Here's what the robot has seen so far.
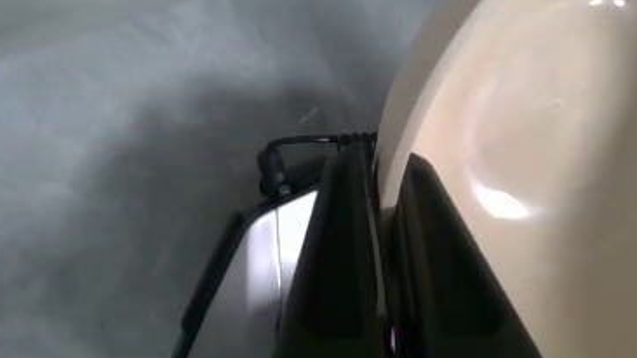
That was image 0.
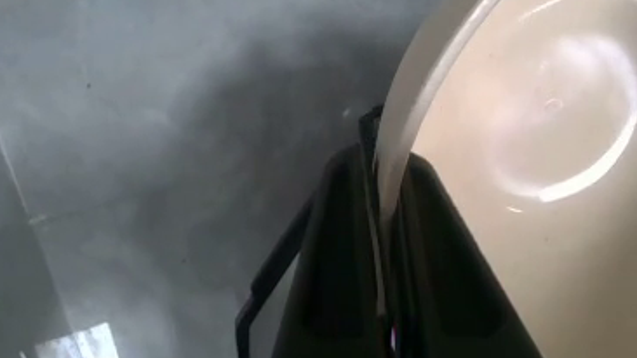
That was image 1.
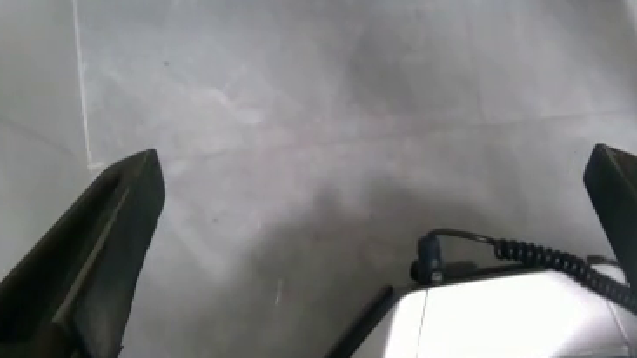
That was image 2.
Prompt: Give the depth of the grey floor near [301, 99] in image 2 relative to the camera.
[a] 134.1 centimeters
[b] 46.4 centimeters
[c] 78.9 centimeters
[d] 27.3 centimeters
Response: c

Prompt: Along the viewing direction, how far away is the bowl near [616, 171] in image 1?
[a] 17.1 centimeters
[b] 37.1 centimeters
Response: a

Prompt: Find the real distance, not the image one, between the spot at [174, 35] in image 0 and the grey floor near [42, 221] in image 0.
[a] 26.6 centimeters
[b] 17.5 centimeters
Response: a

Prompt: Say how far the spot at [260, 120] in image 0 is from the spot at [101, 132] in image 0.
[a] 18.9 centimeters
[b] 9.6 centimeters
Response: a

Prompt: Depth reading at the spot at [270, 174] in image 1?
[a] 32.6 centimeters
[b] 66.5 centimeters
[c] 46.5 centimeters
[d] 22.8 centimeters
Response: b

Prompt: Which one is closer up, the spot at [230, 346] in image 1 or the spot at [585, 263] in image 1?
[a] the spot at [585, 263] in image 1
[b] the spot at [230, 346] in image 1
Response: a

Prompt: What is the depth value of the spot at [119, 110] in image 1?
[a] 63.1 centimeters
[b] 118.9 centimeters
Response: a

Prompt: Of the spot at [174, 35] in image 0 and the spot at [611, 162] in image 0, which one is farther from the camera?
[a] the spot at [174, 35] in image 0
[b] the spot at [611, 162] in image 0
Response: a

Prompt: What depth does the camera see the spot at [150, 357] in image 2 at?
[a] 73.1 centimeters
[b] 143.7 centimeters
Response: a

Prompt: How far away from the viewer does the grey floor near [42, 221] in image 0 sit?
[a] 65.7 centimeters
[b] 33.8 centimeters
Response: a

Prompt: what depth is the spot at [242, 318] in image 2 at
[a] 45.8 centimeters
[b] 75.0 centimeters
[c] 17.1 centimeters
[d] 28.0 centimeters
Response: b

